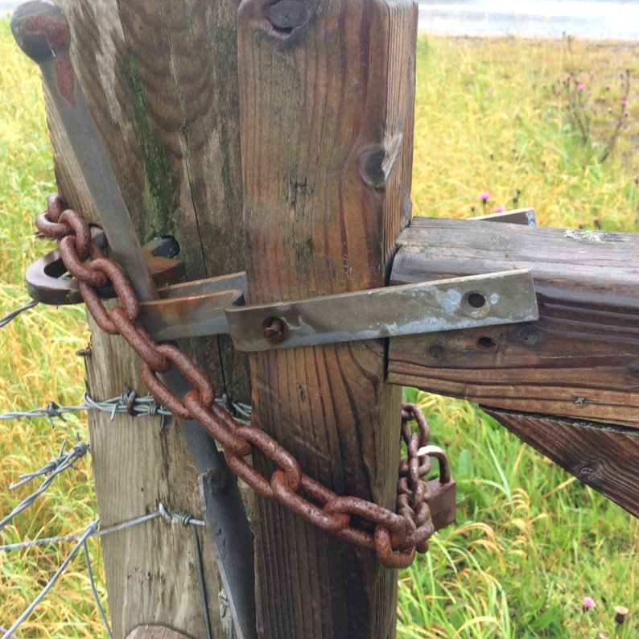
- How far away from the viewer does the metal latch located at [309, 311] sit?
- 60.3 cm
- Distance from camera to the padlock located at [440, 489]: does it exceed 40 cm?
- Yes
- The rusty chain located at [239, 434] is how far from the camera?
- 63.0 cm
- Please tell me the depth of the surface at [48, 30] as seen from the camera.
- 57.9 cm
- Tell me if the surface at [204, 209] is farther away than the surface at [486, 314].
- Yes
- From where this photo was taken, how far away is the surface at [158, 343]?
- 65.2 cm
